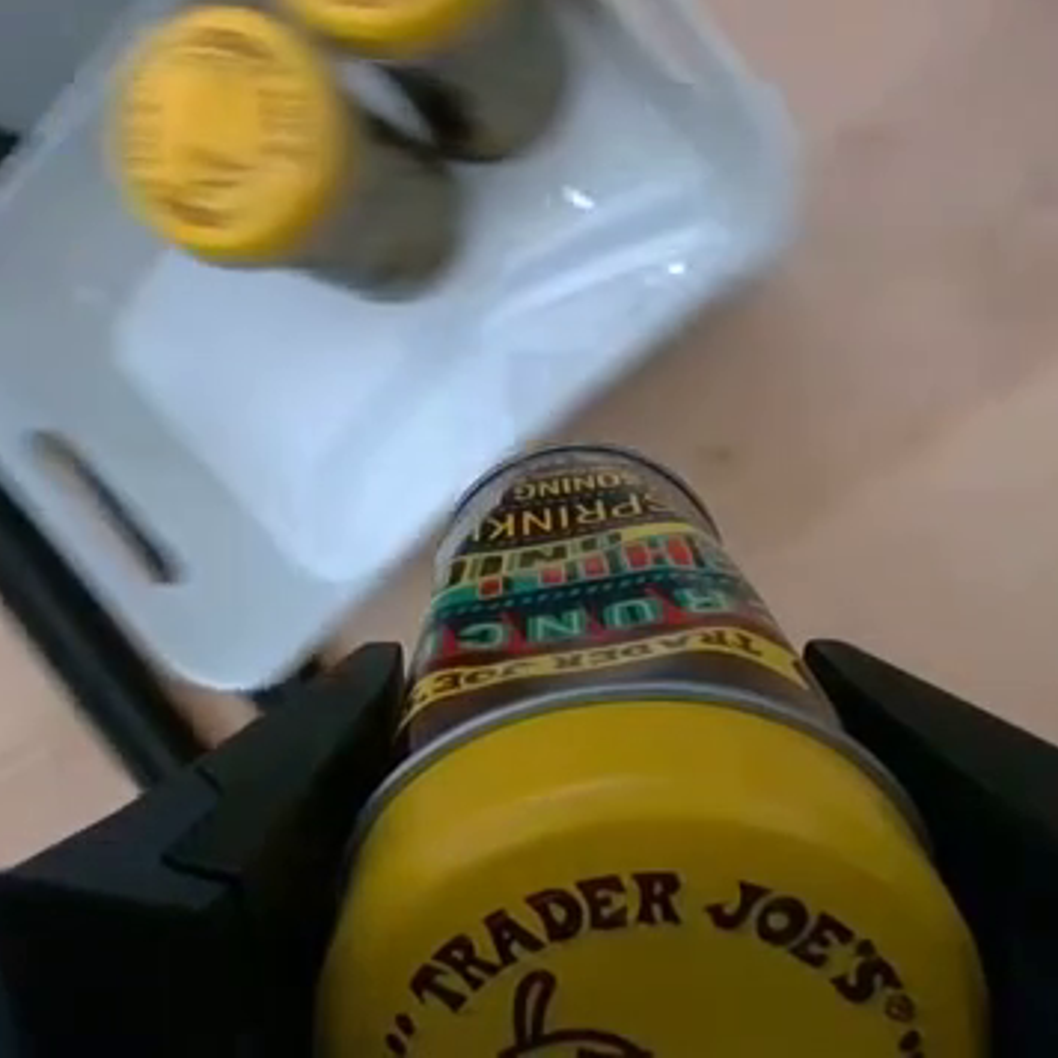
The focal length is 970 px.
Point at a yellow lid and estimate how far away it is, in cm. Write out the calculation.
Location: (227, 135)
Endpoints: (114, 135), (346, 135)
Size in the image = 346 − 114 = 232 px
Real size ≈ 4.7 cm
Distance from the camera = focal length × real size ÷ size in the image = 970 × 4.7 ÷ 232 = 19.7 cm
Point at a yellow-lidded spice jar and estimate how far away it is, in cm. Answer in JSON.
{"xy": [465, 43], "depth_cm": 19.2}
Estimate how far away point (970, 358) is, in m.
0.275
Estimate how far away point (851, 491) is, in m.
0.287
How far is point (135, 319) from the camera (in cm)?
31.3
